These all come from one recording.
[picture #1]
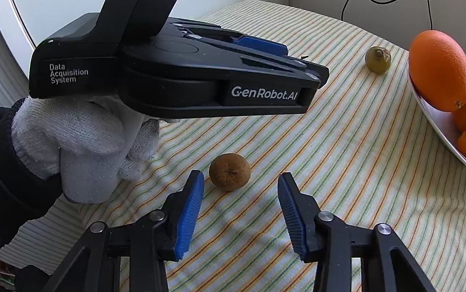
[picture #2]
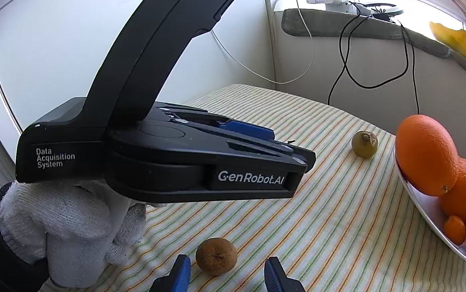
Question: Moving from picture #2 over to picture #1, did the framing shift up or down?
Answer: down

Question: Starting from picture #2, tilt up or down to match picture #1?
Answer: down

